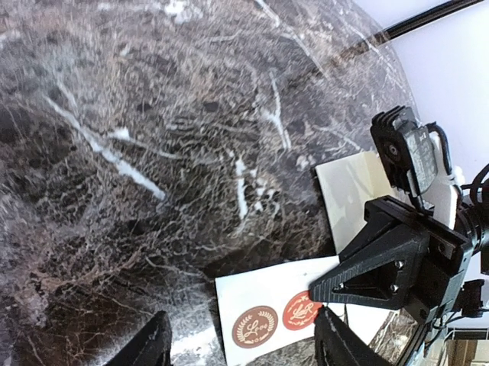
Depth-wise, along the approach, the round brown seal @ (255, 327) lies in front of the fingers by 3.6 cm.
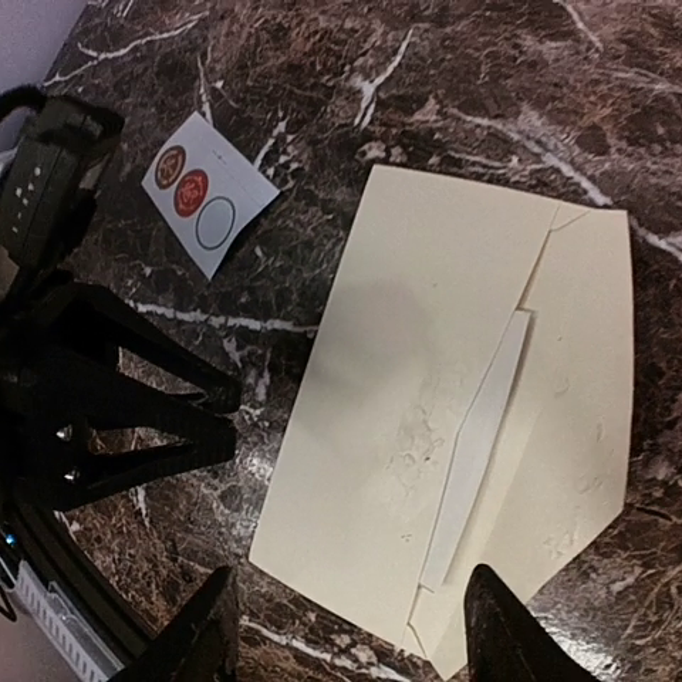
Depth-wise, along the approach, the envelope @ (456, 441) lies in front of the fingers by 10.3 cm.
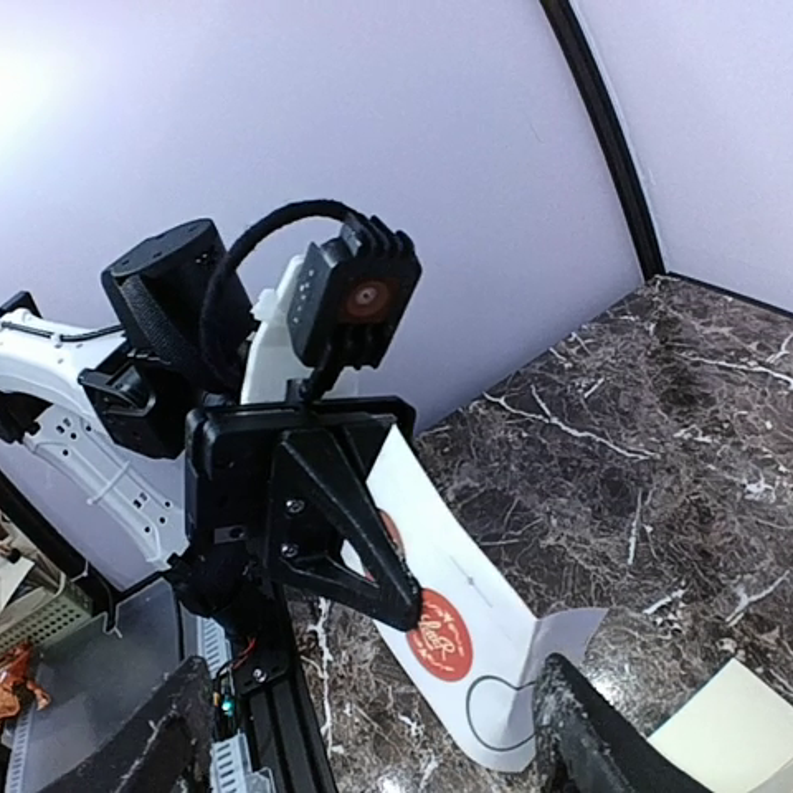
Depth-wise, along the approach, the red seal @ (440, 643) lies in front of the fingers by 5.4 cm.
